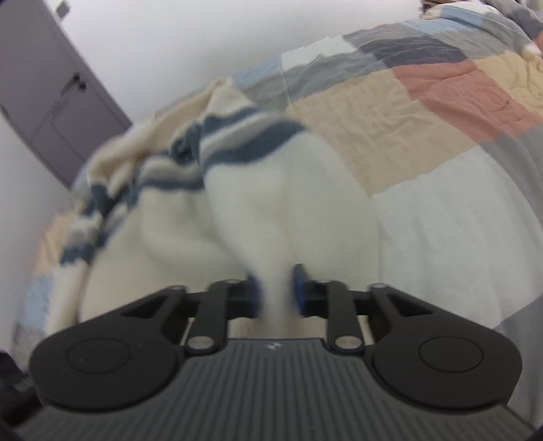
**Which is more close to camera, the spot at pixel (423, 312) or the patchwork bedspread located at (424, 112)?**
The spot at pixel (423, 312)

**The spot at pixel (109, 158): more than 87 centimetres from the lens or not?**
No

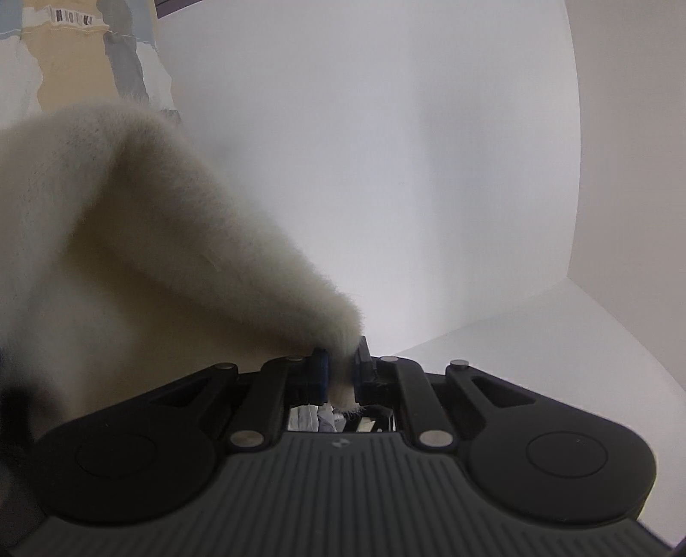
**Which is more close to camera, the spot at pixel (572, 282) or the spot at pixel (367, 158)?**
The spot at pixel (367, 158)

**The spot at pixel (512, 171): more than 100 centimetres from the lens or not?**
Yes

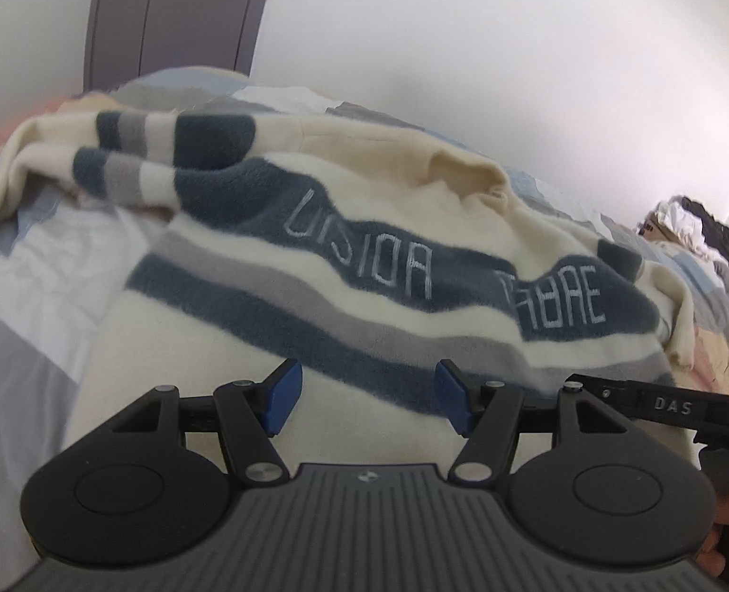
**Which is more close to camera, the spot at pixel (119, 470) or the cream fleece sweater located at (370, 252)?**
The spot at pixel (119, 470)

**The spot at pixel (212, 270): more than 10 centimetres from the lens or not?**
Yes

